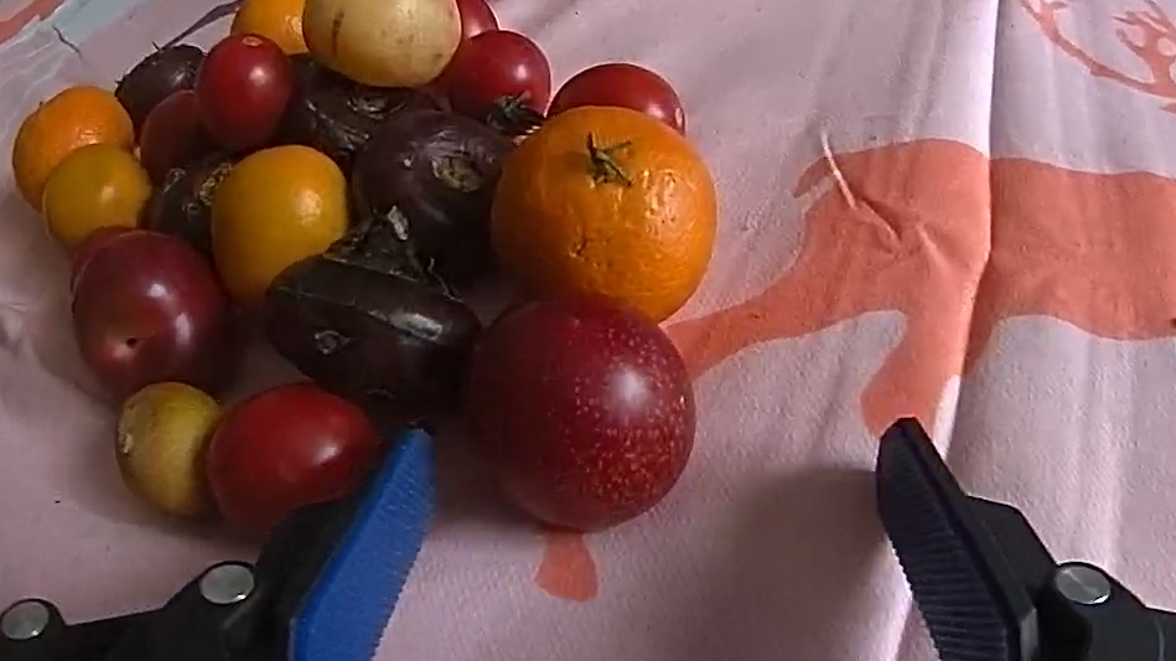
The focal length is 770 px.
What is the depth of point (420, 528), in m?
0.109
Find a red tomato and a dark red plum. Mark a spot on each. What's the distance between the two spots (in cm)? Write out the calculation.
Red tomato: at (289, 453), depth ≈ 11.2 cm
Dark red plum: at (581, 411), depth ≈ 11.0 cm
Difference across the image ≈ 5.1 cm
Depth difference = 11.2 - 11.0 = 0.2 cm
Straight-line distance = sqrt(difference across the image^2 + depth difference^2) = sqrt(5.1^2 + 0.2^2) = 5.1 cm
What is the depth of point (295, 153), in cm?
15.8
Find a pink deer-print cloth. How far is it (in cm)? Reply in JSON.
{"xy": [1151, 261], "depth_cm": 14.9}
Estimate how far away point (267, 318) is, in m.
0.135
